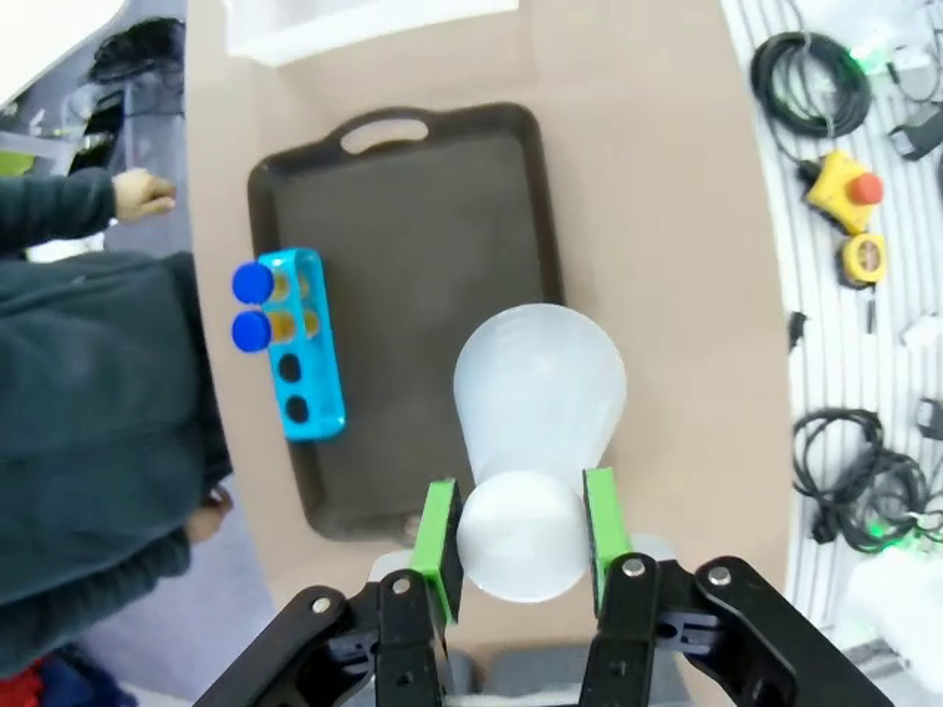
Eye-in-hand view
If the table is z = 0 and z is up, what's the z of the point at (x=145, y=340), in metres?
around 0.04 metres

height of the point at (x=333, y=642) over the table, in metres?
around 0.41 metres

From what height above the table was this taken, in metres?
around 0.49 metres

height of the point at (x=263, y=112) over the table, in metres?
around 0.00 metres

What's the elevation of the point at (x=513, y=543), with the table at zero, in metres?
around 0.37 metres

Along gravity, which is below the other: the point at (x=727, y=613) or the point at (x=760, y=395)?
the point at (x=760, y=395)

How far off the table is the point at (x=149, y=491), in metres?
around 0.07 metres

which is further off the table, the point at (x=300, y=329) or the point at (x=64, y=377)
the point at (x=64, y=377)

